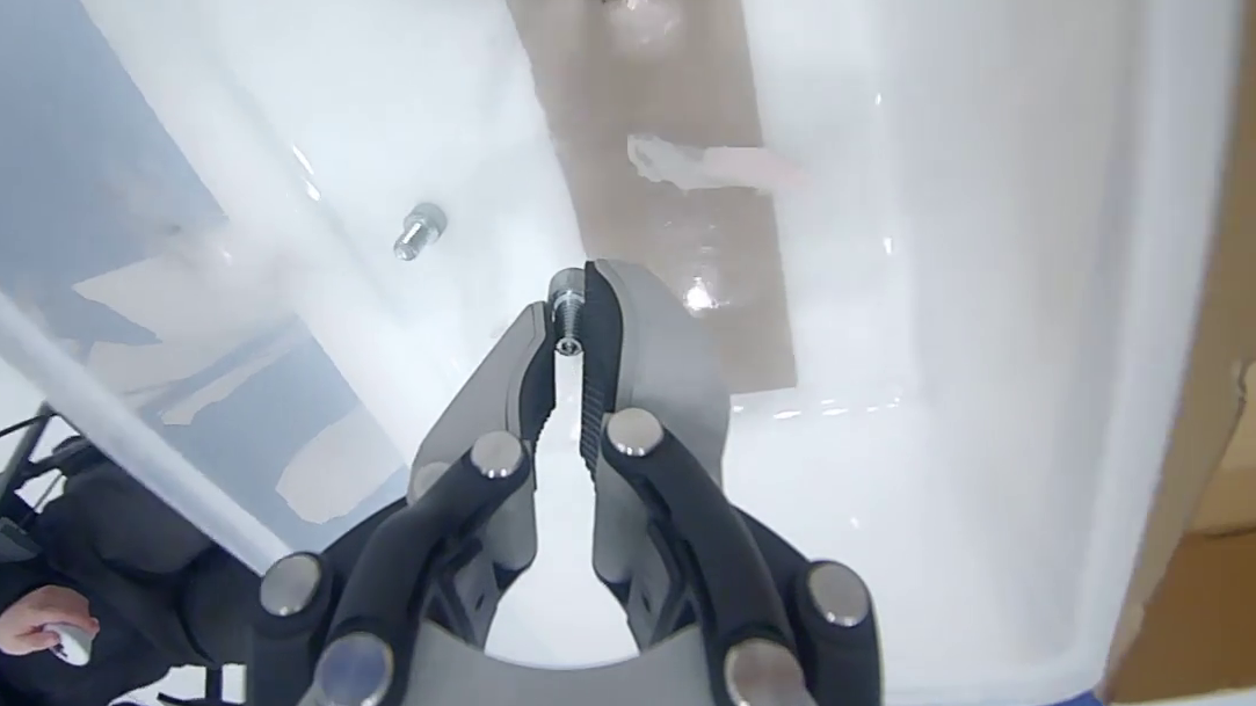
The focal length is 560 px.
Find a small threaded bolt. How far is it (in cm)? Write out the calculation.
Location: (567, 290)
Opposite edges: (565, 269), (565, 355)
Size in pixels = 355 - 269 = 86 px
True size ≈ 2.0 cm
Depth = focal length · true size / size in pixels = 560 · 2.0 / 86 = 13.0 cm
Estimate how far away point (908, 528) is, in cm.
25.3
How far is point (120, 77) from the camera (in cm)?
17.0
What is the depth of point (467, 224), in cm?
19.0
